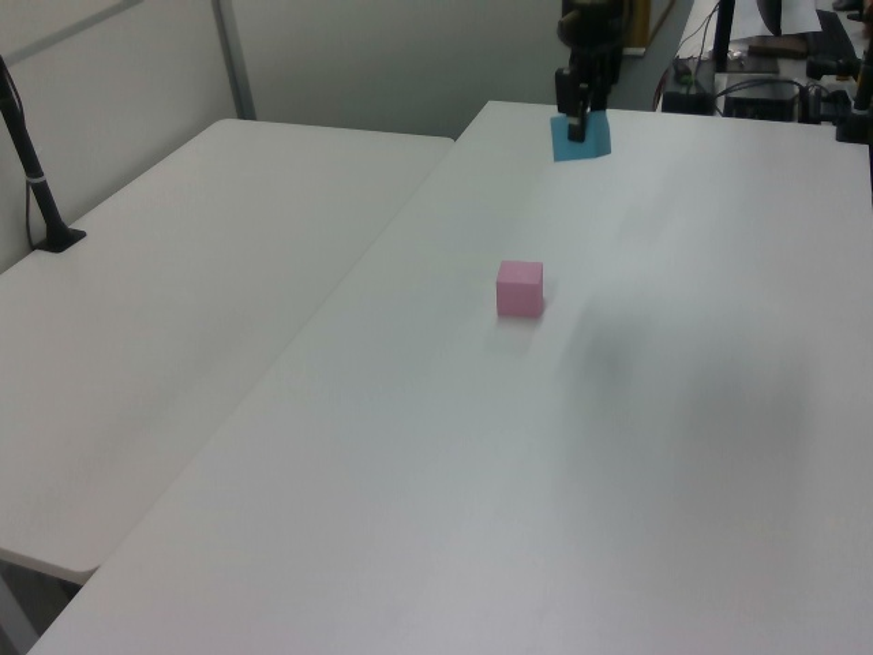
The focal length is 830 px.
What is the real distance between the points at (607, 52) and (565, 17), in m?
0.088
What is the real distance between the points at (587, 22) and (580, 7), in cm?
3.1
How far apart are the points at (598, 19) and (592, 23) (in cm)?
0.8
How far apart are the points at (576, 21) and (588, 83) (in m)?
0.081
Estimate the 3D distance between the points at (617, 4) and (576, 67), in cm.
8.5
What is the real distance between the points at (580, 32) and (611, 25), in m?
0.038
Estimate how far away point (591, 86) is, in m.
1.041
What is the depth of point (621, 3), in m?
0.998
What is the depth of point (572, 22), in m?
1.000
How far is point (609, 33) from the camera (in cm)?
99.9
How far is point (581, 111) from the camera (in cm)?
105.4
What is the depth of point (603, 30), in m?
0.995
